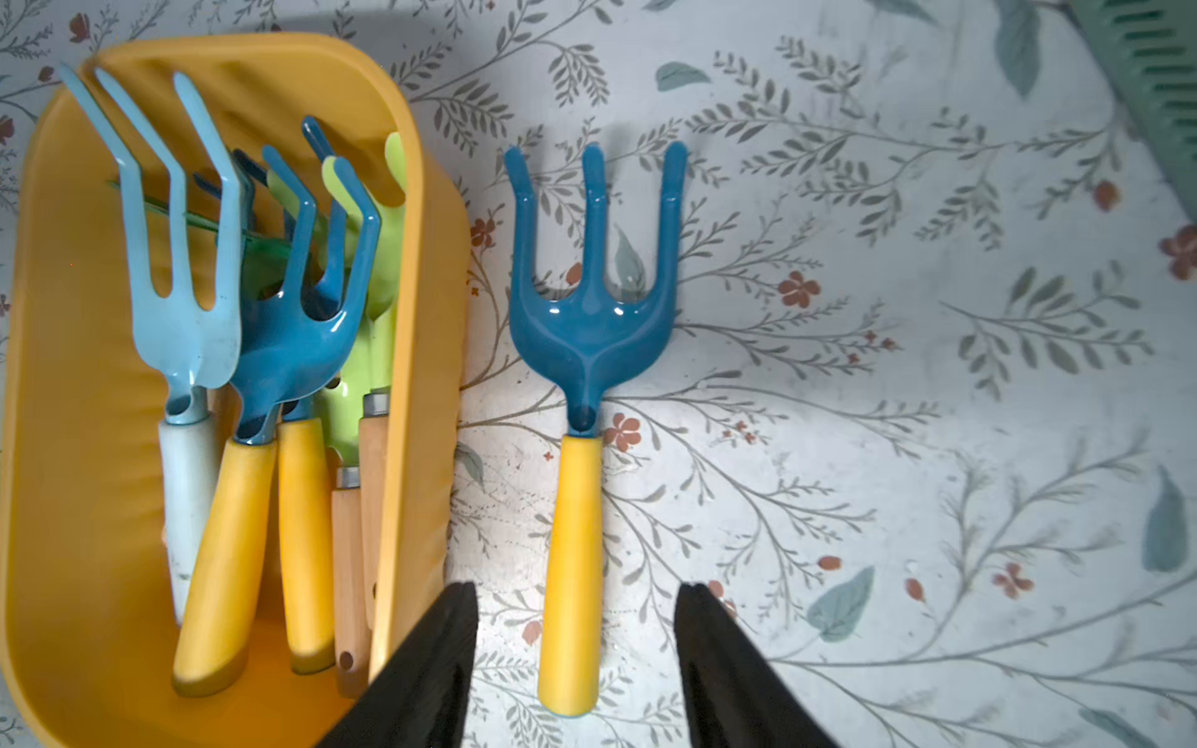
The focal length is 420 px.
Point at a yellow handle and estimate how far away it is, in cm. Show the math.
Pixel: (575, 551)
Endpoints: (547, 574), (602, 577)
Span in pixels = √((602 − 547)² + (577 − 574)²) = 55 px
Physical span ≈ 2.3 cm
Distance = focal length × physical span ÷ span in pixels = 420 × 2.3 ÷ 55 = 17.6 cm
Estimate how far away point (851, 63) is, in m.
0.172
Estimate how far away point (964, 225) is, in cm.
16.4
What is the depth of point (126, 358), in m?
0.197
